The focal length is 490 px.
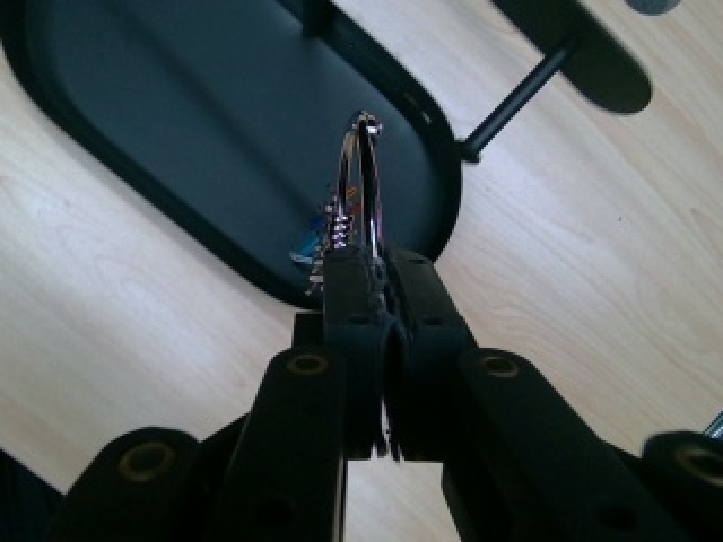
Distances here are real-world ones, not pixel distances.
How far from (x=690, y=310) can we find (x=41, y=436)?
0.452 metres

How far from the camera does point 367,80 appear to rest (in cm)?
30.9

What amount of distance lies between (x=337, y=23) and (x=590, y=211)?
0.207 metres

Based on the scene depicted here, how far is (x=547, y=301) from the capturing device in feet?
1.130

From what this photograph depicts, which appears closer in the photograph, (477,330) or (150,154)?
(150,154)

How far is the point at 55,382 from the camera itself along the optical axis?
0.307 meters

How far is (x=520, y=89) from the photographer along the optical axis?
13.4 cm

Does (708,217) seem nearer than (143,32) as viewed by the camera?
No

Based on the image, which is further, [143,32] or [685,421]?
[685,421]

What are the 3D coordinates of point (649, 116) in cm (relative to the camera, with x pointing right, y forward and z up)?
(19.2, 33.8, 10.4)

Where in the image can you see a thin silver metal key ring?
(364, 181)

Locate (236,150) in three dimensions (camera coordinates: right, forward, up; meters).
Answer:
(-0.079, 0.304, 0.076)

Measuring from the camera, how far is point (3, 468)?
0.344m

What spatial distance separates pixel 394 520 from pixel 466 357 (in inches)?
12.50

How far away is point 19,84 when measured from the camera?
11.24 inches

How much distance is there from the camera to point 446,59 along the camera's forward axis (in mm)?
316

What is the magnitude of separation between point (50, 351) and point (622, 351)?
388mm

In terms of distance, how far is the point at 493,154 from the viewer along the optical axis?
32.8 centimetres
